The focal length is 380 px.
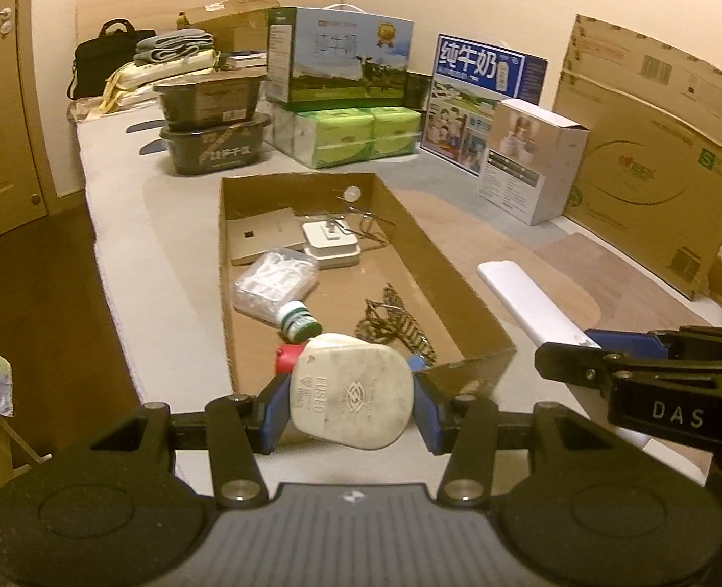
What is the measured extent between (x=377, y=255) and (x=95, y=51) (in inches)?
56.49

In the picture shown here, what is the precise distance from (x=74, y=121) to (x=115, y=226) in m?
1.025

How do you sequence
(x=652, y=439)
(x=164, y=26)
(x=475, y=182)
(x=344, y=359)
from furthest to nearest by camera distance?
(x=164, y=26), (x=475, y=182), (x=652, y=439), (x=344, y=359)

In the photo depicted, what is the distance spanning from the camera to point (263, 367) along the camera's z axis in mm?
314

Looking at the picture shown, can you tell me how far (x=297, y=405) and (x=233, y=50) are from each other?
145.1 cm

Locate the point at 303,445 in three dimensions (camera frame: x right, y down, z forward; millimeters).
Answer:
(-43, 114, 266)

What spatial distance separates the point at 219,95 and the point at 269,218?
27.3 centimetres

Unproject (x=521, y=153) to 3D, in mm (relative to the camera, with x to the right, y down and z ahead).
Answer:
(266, -230, 561)

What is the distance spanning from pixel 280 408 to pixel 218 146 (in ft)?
1.948

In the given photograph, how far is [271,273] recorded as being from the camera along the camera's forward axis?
1.215 ft

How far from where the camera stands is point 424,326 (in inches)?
14.91

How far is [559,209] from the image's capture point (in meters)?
0.638

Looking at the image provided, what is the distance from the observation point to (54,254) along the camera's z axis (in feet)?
3.724

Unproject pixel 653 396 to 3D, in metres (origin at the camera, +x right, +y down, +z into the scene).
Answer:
(0.105, 0.037, 0.103)

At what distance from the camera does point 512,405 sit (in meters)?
0.315

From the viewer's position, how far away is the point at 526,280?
0.721 feet

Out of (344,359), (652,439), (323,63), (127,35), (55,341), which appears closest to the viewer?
(344,359)

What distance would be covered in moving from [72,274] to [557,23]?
75.09 inches

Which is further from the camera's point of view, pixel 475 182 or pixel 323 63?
pixel 475 182

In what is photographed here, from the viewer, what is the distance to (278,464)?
9.93 inches

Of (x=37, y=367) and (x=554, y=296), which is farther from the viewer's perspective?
(x=37, y=367)

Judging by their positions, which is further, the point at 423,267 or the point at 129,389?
the point at 129,389

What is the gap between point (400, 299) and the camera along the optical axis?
1.251 ft
